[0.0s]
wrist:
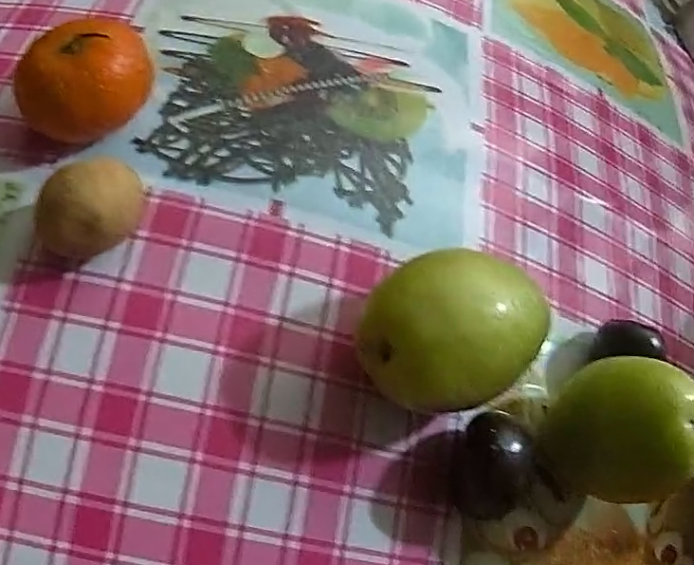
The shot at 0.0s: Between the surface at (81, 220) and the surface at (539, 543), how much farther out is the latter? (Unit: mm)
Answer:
25 mm
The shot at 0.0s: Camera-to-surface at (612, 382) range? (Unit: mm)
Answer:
133 mm
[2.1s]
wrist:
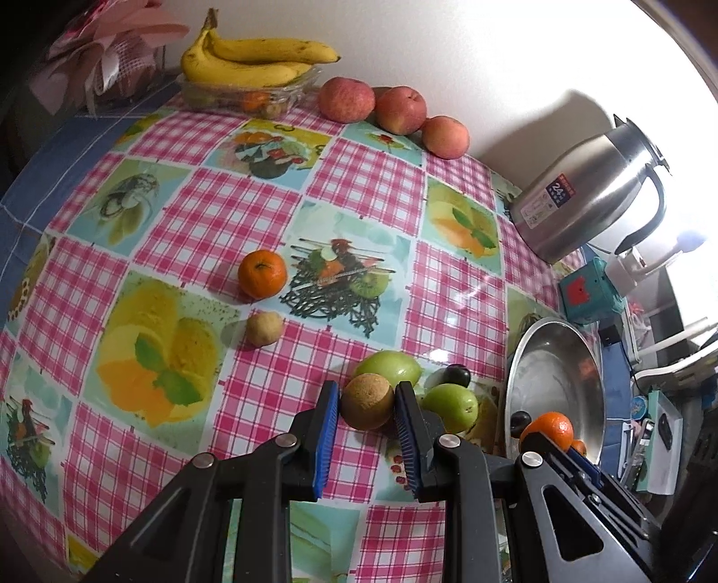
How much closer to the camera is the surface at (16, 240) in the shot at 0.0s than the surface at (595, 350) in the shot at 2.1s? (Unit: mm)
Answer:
212 mm
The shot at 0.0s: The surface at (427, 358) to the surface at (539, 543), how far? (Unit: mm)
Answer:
72 mm
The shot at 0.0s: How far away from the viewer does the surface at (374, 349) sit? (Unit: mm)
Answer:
126 mm
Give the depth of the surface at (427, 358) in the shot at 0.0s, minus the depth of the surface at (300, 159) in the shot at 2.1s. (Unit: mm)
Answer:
-141 mm
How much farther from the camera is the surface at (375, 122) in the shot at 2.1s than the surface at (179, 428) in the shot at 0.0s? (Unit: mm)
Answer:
217 mm
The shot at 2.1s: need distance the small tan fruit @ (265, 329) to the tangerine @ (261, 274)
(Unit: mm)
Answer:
38 mm
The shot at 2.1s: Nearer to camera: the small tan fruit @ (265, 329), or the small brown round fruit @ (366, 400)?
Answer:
The small brown round fruit
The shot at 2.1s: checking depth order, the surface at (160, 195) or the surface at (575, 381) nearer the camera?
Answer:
The surface at (160, 195)
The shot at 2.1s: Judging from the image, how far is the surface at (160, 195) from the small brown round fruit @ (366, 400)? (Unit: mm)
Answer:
267 mm
